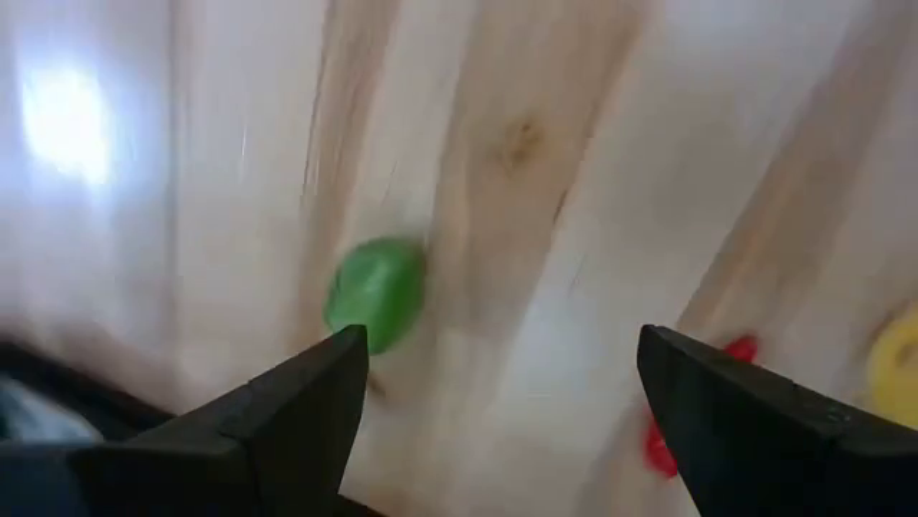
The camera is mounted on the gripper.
remaining stroke from the fingertips to the green fruit: 33 mm
L/R offset from the jaws to the green fruit: left 37 mm
